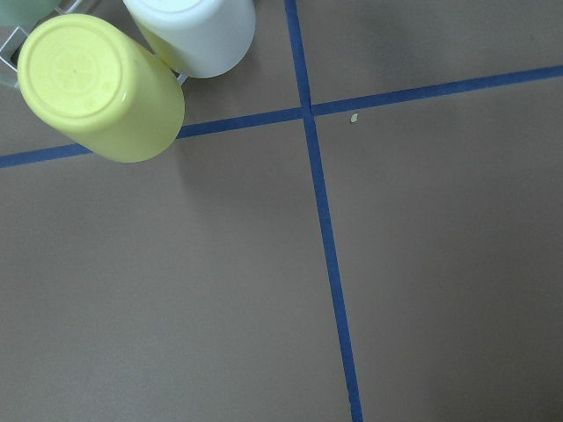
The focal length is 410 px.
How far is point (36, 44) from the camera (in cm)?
19.2
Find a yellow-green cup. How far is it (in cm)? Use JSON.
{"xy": [91, 83], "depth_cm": 19.5}
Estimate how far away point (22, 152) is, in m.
0.350
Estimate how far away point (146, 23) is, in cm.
20.4
